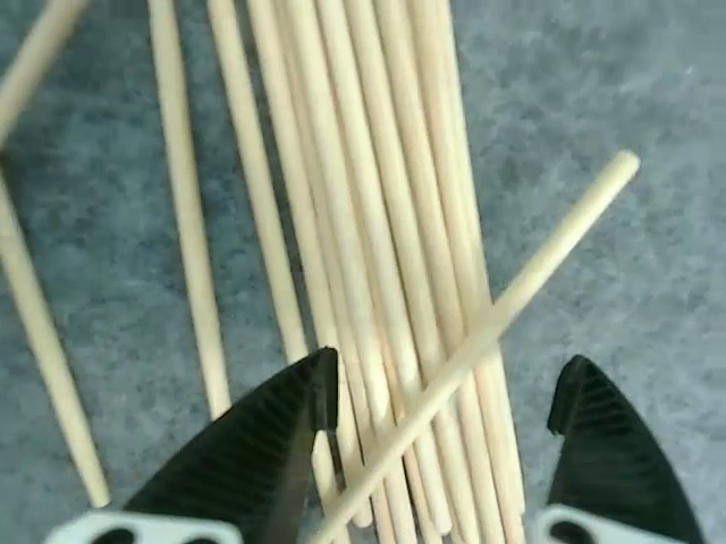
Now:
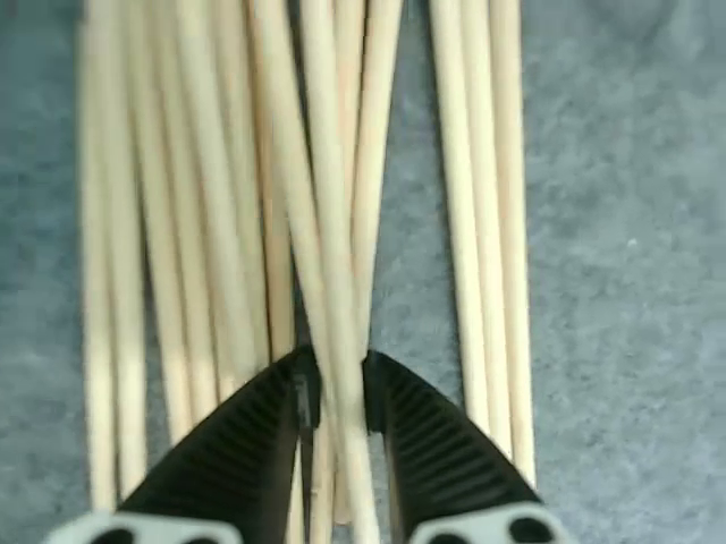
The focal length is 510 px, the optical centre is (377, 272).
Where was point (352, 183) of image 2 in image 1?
[354, 74]
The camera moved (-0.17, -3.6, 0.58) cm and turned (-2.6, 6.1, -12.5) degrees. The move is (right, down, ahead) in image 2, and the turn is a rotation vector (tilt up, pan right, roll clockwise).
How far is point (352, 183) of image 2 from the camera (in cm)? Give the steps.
In image 1: (354, 74)
Lens distortion: small
With the camera's turn undone = (354, 74) rotated by (2.6, -6.1, 12.5) degrees = (346, 39)
Disparity in y = 39 - 183 = -144 px
Pixels from centre = 39 - 272 = -233 px
Depth = (focal length * move down - pixels from centre * move ahead) / disparity = (510 * (-3.6) - (-233) * 0.58) / (-144) = (-1836 - (-135.14)) / (-144) = -1700.86 / (-144) = 11.8 cm
